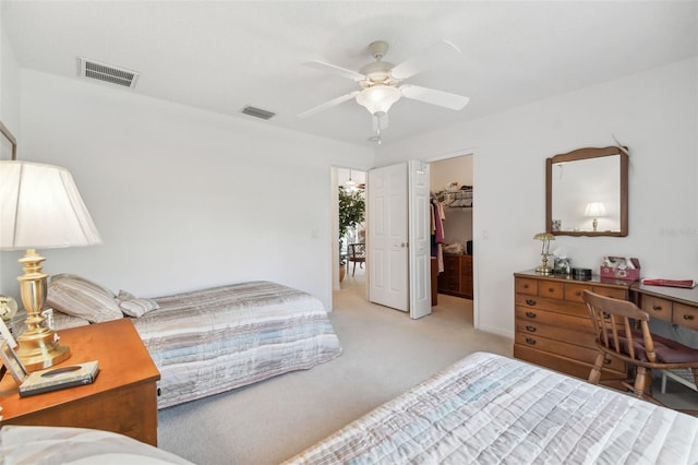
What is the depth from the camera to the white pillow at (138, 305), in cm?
229.7
